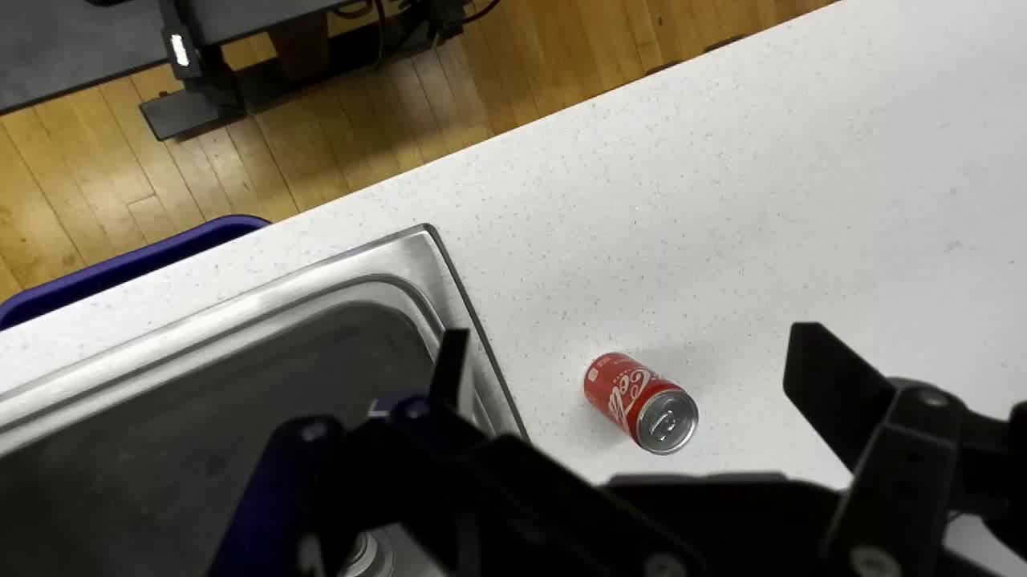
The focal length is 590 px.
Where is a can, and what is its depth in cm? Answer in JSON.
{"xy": [651, 407], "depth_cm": 44.8}
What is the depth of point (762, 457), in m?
0.619
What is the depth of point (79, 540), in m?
0.551
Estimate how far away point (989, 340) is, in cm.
68.9
